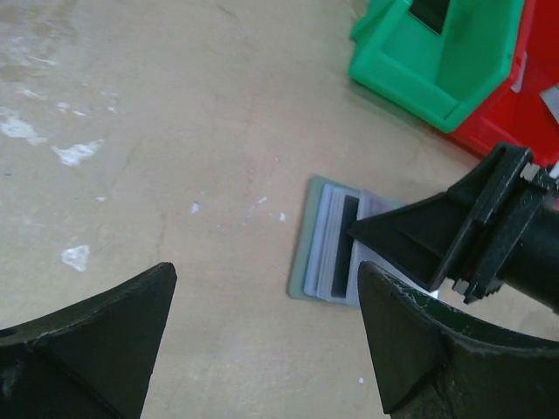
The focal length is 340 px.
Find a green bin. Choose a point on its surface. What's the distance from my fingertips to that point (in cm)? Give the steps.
Where the fingertips would meet: at (265, 269), depth ≈ 14.8 cm
Green bin: at (435, 56), depth ≈ 35.9 cm
Ahead = object depth - fingertip depth = 35.9 - 14.8 = 21.1 cm
Right of the fingertips ≈ 17.0 cm
Down from the fingertips ≈ -19.1 cm
Straight-line distance = √(ahead² + right² + down²) = √(21.1² + 17.0² + (-19.1)²) = 33.2 cm
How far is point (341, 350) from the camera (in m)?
0.297
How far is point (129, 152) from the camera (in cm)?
24.2
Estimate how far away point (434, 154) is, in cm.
35.1
